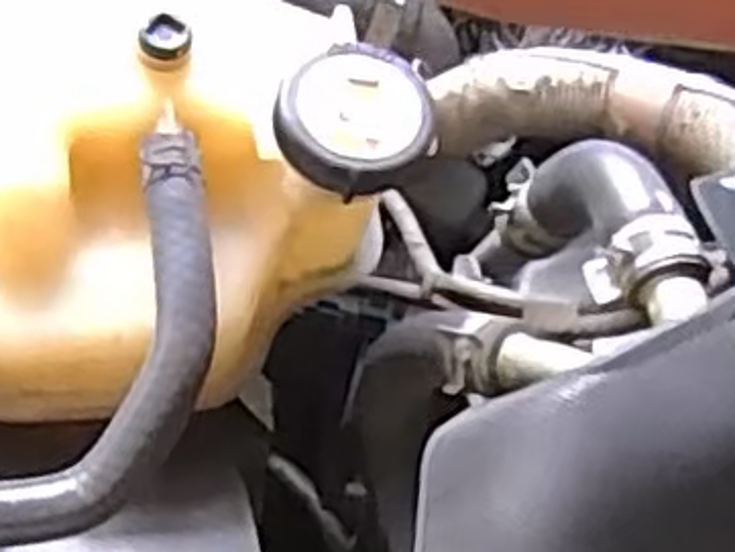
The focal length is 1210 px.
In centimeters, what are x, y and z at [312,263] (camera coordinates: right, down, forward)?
(-2.0, -0.4, 43.0)

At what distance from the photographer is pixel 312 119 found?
37.2 centimetres

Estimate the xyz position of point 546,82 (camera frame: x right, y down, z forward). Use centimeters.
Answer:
(6.4, -7.2, 46.6)

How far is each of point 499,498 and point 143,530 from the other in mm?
119

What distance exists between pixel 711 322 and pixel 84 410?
0.637 ft

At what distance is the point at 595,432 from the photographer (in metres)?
0.344

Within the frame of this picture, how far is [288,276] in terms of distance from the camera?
43.2 centimetres

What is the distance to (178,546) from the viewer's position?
392 mm

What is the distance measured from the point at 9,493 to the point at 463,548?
0.128 m

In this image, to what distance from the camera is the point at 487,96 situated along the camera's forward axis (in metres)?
0.475

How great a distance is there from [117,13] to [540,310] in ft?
0.584

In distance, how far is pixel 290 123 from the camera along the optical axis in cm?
37.3

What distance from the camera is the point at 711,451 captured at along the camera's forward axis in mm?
343

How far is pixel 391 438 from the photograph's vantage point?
0.432 m

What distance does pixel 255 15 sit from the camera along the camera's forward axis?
43.5 centimetres

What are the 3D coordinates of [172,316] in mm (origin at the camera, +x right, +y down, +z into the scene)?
(-58, 12, 360)
